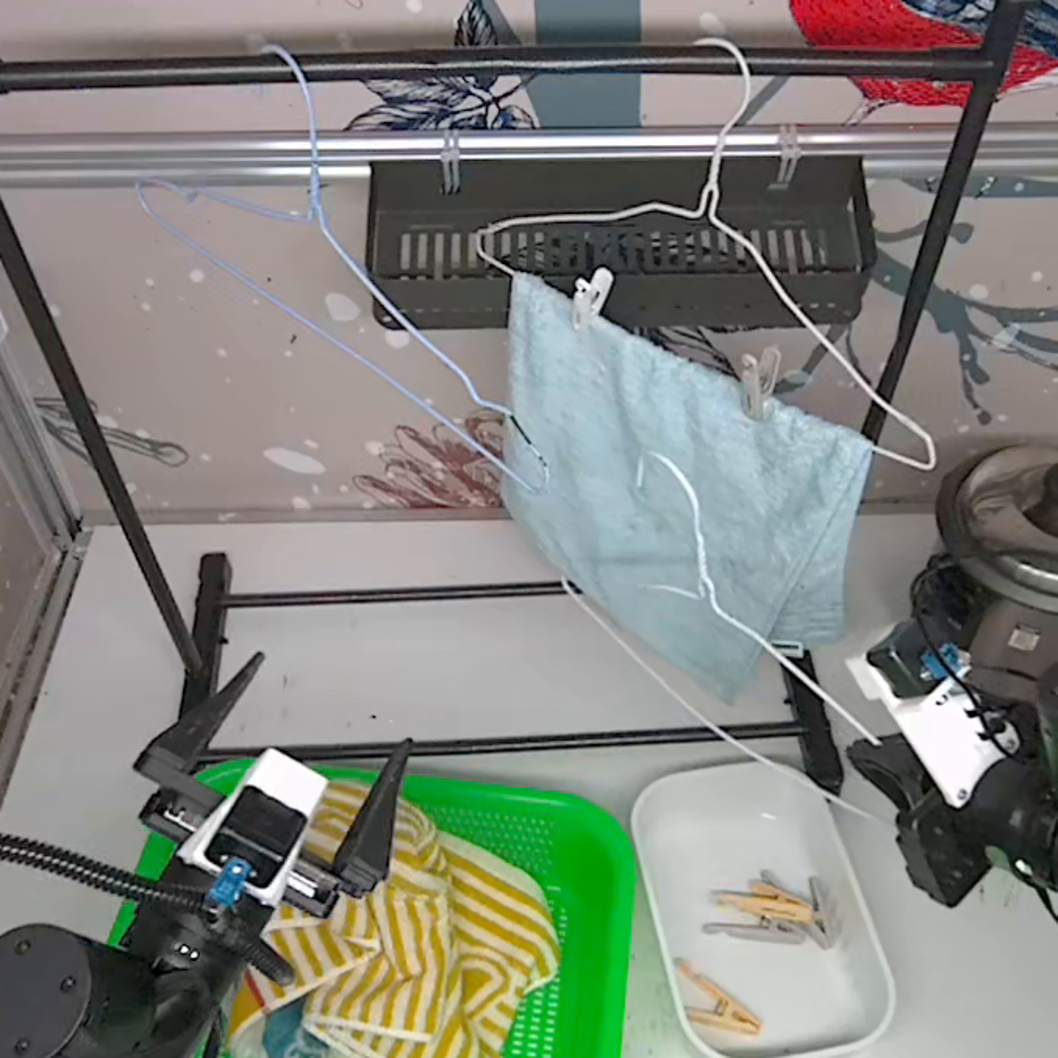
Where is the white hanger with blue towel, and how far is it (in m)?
(927, 458), 0.732 m
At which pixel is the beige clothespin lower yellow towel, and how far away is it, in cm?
(722, 1010), 87.7 cm
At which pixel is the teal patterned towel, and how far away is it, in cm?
(285, 1027), 86.0 cm
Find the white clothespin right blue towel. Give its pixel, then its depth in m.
(758, 380), 0.763 m
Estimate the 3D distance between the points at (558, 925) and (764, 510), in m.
0.374
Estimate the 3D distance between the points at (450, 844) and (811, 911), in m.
0.296
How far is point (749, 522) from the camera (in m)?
0.891
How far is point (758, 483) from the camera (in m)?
0.851
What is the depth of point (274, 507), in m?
1.285
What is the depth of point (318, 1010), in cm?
81.0
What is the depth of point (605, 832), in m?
0.904
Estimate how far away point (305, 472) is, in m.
1.250
